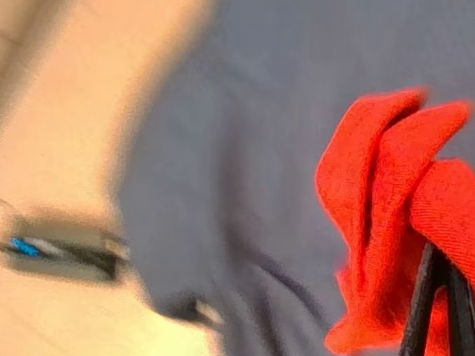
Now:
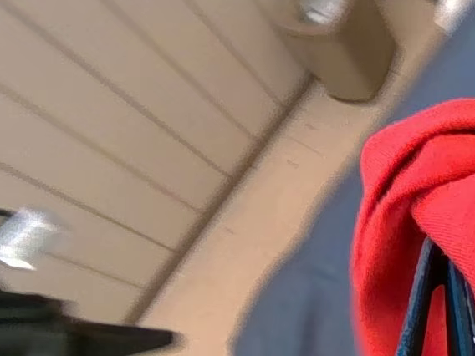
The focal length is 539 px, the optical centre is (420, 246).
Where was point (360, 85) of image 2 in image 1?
out of view
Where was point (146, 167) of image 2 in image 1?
out of view
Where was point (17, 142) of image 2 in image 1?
out of view
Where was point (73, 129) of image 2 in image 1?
out of view
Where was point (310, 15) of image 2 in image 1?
out of view
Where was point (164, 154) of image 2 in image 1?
out of view
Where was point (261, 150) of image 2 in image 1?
out of view
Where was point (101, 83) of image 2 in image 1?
out of view
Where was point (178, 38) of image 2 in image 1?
out of view
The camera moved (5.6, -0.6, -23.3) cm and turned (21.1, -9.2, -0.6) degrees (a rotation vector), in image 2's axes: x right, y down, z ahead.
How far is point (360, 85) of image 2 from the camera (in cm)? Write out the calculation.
Same point in image 1: out of view, so can't triangulate
Depth by eye ≈ 142.6 cm
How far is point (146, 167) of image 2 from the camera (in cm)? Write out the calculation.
Same point in image 1: out of view, so can't triangulate
Depth by eye ≈ 125.3 cm
